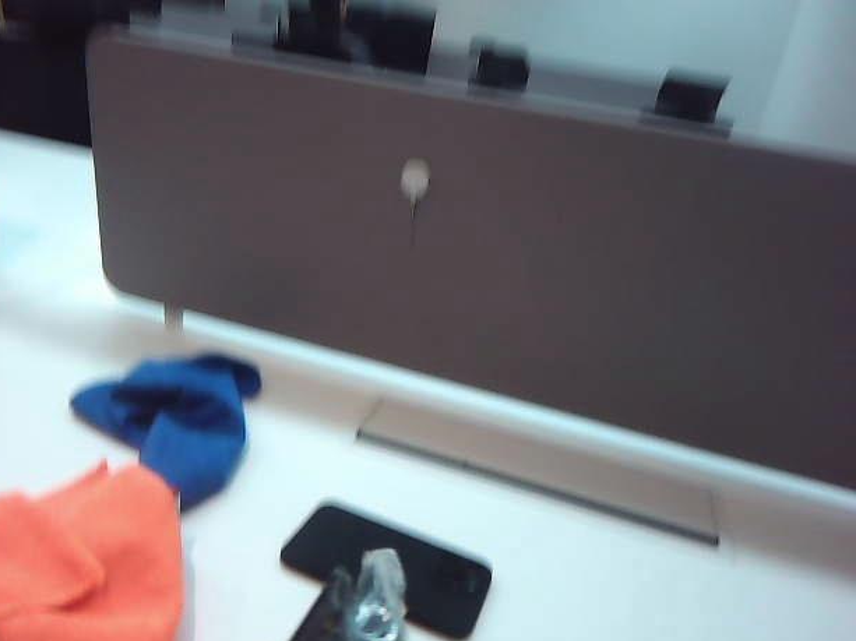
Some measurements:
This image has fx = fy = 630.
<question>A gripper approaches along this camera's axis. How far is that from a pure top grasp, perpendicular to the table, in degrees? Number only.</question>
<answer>67</answer>
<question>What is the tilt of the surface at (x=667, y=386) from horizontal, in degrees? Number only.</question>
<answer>88</answer>
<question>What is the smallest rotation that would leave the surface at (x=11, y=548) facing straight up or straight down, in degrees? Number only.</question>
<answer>23</answer>
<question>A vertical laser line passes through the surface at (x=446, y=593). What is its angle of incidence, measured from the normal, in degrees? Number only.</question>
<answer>2</answer>
